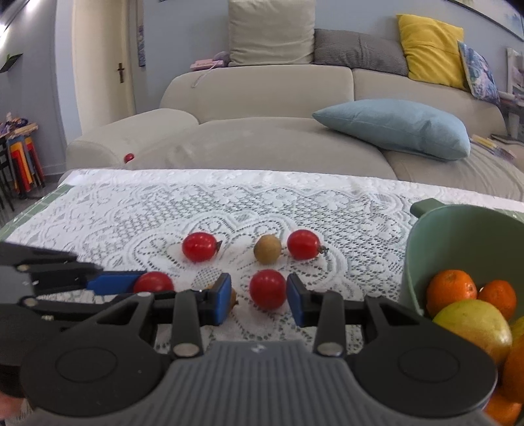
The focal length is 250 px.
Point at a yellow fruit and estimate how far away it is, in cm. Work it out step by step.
Location: (268, 247)
Edge pixels: (259, 262), (277, 237)
Size in the image = √((277 - 259)² + (262 - 237)²) = 31 px
Actual size ≈ 2.8 cm
Depth = focal length × actual size / size in the image = 250 × 2.8 / 31 = 22.6 cm
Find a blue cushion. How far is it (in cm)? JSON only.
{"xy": [393, 125], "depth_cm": 51.9}
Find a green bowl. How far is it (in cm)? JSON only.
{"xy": [435, 247], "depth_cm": 14.9}
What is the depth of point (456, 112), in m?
0.840
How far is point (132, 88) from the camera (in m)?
2.316
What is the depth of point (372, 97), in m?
0.943
